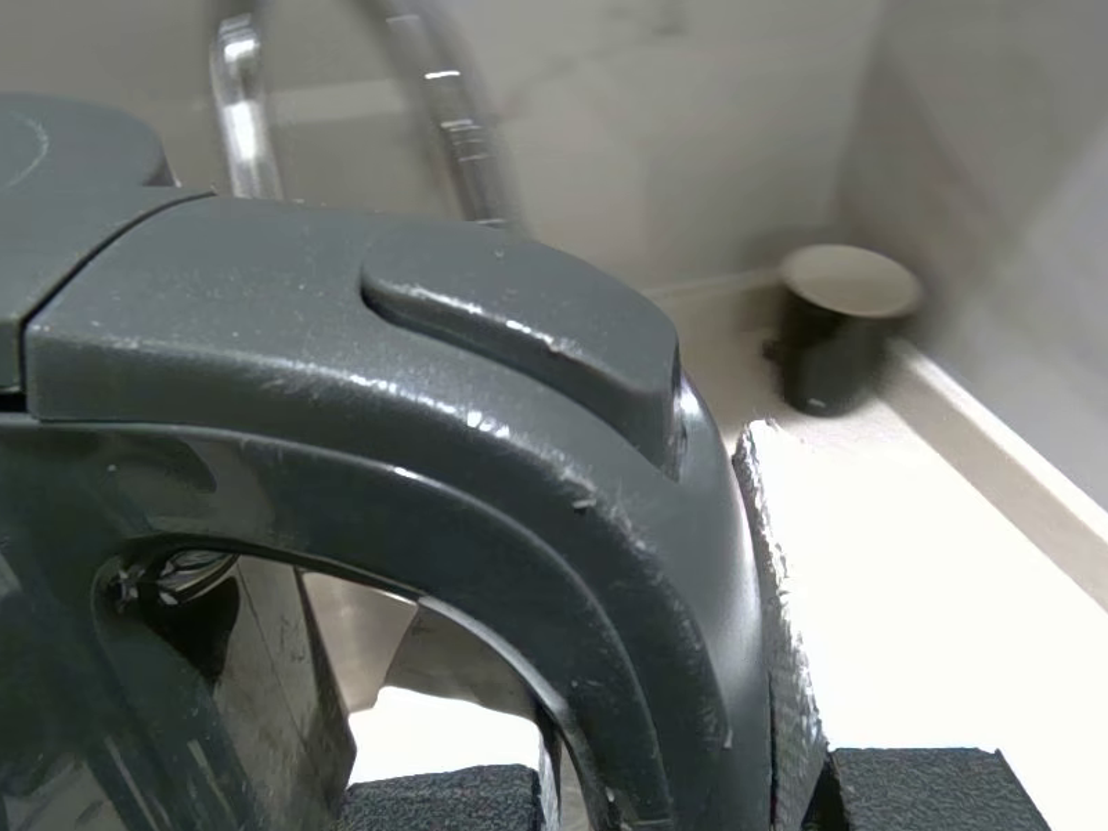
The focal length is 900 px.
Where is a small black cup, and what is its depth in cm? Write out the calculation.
Pixel: (848, 285)
Endpoints: (790, 404), (867, 250)
Span in pixels = √((867 - 790)² + (404 - 250)²) = 172 px
Physical span ≈ 12.1 cm
Depth = focal length × physical span / span in pixels = 900 × 12.1 / 172 = 63.3 cm
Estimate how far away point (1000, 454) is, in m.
0.59
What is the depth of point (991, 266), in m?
0.58
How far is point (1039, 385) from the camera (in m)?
0.56
